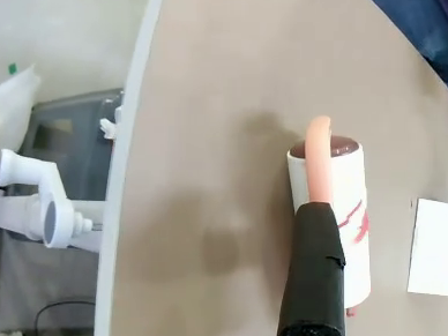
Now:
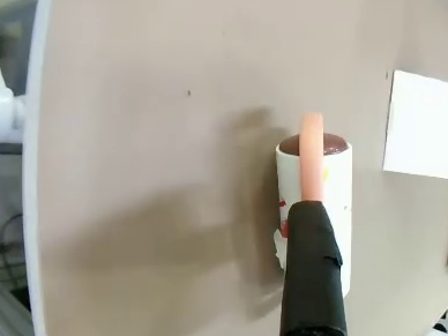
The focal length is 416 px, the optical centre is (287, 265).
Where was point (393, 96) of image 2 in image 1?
[417, 222]
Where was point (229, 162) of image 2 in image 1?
[267, 294]
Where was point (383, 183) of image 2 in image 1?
[408, 302]
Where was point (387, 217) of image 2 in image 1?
[410, 335]
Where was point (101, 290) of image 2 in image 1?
out of view
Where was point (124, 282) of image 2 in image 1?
out of view
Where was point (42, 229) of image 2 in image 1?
out of view
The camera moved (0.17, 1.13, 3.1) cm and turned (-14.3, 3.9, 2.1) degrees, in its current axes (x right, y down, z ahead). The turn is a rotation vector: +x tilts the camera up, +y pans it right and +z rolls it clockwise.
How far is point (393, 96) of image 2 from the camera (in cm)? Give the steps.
In image 1: (417, 222)
Lens distortion: too large to triangulate
Depth ≈ 38.3 cm
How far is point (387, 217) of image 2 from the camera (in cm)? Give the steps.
In image 1: (410, 335)
Lens distortion: too large to triangulate
Depth ≈ 44.8 cm
